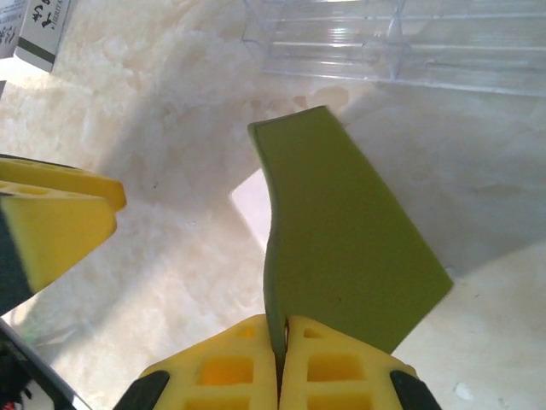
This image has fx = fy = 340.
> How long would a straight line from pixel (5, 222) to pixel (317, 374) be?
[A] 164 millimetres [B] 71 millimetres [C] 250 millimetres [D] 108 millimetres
D
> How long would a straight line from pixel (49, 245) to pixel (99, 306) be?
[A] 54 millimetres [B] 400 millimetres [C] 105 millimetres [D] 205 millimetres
D
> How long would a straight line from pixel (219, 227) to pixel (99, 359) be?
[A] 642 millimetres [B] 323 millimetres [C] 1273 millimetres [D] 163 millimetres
D
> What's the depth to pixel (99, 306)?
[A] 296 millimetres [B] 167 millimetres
A
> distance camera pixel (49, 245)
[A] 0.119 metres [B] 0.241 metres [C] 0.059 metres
A
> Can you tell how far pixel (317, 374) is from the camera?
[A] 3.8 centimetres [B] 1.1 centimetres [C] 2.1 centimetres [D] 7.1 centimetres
D
